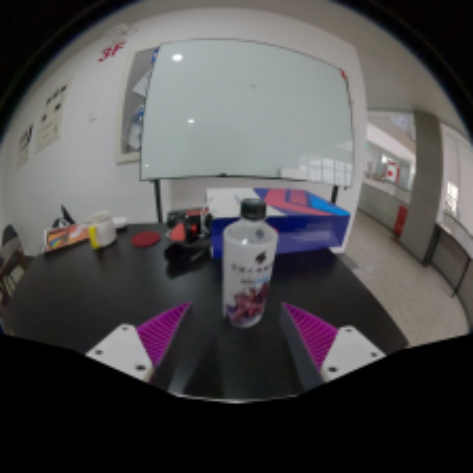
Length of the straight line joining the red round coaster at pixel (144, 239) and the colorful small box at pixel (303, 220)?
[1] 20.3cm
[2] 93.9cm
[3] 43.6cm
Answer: [3]
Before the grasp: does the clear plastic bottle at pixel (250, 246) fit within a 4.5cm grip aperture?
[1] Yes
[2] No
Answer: [2]
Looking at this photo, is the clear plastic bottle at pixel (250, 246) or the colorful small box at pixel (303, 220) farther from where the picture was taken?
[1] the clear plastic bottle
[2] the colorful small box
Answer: [2]
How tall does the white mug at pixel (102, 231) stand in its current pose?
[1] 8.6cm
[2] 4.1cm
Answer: [1]
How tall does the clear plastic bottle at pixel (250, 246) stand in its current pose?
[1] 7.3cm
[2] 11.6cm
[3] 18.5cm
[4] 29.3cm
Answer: [3]
